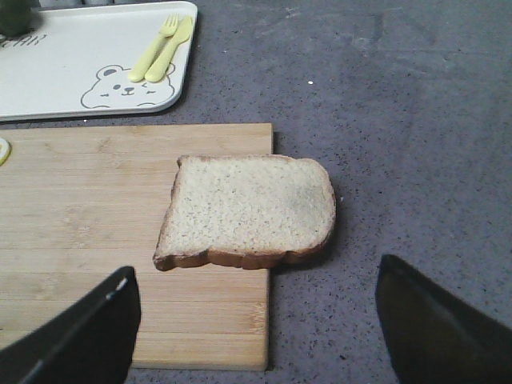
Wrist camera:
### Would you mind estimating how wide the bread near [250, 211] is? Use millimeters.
My estimate is 136 mm.

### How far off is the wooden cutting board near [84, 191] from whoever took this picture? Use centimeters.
Approximately 37.1 cm.

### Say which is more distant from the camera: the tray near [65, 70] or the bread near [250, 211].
The tray.

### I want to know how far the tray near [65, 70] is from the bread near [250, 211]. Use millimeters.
~379 mm

